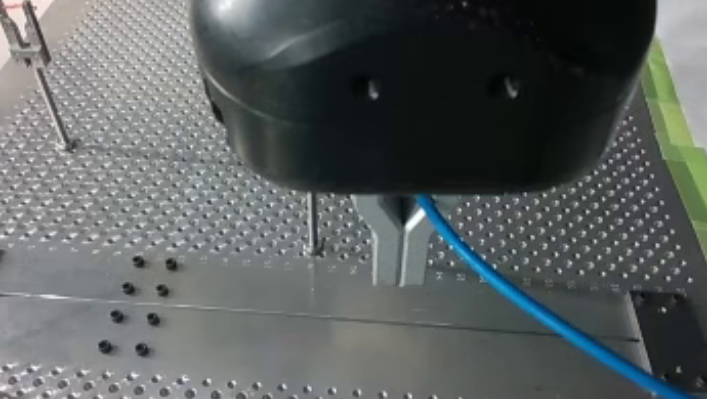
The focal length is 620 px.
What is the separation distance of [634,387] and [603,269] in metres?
0.122

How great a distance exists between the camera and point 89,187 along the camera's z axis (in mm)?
637

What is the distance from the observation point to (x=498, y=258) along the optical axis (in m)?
0.588

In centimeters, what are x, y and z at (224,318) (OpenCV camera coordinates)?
(-11.1, 10.2, 53.0)

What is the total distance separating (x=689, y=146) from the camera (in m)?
0.718

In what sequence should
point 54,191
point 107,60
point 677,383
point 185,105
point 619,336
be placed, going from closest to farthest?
point 677,383 → point 619,336 → point 54,191 → point 185,105 → point 107,60

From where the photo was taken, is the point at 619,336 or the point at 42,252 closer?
the point at 619,336

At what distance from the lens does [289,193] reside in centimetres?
64.6

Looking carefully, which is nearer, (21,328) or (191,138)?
(21,328)

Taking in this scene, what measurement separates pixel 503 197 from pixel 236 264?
0.281 m

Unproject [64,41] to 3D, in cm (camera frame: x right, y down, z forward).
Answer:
(-37.7, -20.5, 82.5)

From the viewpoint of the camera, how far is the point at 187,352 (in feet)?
1.657

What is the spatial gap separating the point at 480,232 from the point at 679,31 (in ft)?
1.721

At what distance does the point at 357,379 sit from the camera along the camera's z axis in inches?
19.42

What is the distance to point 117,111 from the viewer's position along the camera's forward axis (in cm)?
72.5

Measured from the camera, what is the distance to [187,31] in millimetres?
852

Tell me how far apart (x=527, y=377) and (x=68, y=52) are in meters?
0.678

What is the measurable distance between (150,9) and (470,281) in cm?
61.0

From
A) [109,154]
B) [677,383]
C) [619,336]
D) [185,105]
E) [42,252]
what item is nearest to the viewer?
[677,383]

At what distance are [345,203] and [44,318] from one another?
29.4 cm

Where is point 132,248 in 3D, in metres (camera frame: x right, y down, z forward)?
(-0.207, 0.046, 0.582)

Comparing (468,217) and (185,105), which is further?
(185,105)

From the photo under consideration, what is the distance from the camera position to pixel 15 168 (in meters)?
0.653
